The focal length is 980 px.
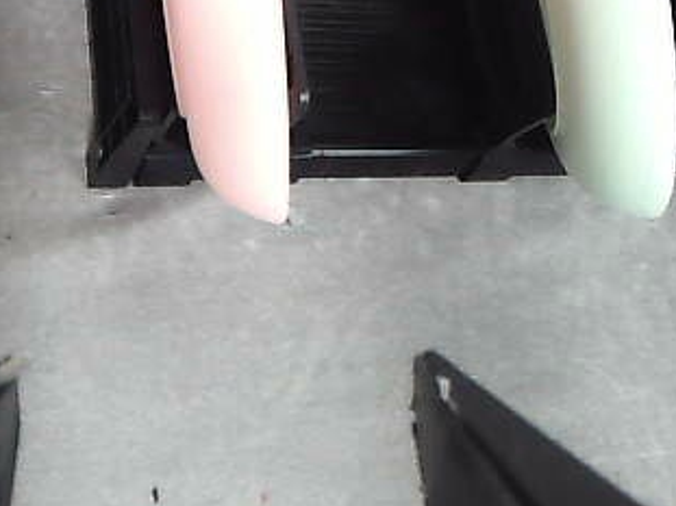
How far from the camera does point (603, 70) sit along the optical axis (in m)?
0.327

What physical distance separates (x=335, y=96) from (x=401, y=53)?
0.043 metres

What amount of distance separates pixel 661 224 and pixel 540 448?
428 mm

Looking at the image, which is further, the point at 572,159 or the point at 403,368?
the point at 403,368

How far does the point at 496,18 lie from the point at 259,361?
0.181 m

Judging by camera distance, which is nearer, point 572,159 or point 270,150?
point 270,150

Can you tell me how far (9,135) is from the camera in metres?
0.375

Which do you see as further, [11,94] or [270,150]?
[11,94]

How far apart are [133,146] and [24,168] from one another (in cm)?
5.9

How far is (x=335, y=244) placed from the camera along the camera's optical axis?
16.81 inches

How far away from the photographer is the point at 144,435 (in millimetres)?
374

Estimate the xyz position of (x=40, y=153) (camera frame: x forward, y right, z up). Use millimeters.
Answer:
(379, -118, 39)

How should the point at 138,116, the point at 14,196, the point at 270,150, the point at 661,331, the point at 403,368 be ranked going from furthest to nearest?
the point at 661,331 > the point at 403,368 > the point at 14,196 > the point at 138,116 > the point at 270,150

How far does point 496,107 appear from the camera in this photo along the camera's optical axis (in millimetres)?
435

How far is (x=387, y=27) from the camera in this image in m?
0.456

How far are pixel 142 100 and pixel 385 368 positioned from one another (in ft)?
0.544

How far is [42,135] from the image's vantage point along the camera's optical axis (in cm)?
38.1

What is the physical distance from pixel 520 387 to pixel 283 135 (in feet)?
0.714

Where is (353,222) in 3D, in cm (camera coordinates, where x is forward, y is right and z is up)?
(43.3, 0.7, 1.3)

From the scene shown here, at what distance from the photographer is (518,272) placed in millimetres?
462

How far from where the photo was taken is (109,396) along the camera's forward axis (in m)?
0.371

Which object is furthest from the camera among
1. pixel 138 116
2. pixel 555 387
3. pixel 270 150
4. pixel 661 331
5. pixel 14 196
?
pixel 661 331

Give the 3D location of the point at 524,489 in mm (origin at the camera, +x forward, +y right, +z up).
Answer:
(93, 16, -21)
